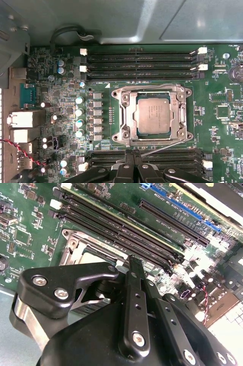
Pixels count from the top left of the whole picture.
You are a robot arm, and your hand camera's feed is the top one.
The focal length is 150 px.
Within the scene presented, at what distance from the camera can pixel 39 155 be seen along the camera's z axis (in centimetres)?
19.0

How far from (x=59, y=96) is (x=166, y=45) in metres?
0.152

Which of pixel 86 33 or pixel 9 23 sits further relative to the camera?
pixel 86 33

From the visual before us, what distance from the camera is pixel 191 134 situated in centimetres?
19.1

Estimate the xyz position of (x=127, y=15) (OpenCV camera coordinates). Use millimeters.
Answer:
(6, -71, 137)

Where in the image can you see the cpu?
[154, 115]

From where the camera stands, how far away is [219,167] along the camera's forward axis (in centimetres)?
19.1

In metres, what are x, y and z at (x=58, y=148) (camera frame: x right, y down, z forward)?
(-0.076, 0.066, 0.180)

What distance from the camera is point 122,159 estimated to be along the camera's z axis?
0.176 metres

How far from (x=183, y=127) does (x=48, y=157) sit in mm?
167

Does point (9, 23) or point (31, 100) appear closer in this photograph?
point (9, 23)

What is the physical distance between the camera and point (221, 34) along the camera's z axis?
6.78 inches

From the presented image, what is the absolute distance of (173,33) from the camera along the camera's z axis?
0.167 m

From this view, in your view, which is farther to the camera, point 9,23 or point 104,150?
point 104,150

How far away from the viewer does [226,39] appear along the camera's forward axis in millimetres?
188

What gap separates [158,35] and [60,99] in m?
0.143

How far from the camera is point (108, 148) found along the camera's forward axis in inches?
7.50

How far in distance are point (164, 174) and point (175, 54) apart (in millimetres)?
145
